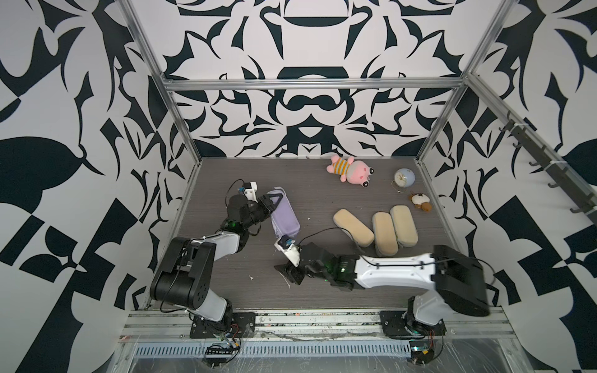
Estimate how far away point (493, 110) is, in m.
0.779
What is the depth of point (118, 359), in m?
0.709
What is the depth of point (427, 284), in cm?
46.0
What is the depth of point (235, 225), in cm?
73.0
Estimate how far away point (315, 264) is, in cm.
59.1
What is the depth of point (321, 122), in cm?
111.8
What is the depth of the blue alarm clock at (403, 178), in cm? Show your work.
Opposite edges: (394, 187), (412, 170)
True size ≈ 10.8 cm
Apparent size = √((412 − 394)² + (187 − 170)²) = 25 px
Focal length ≈ 240 px
Distance = focal length × true size ÷ apparent size = 240 × 10.8 ÷ 25 = 103.7 cm
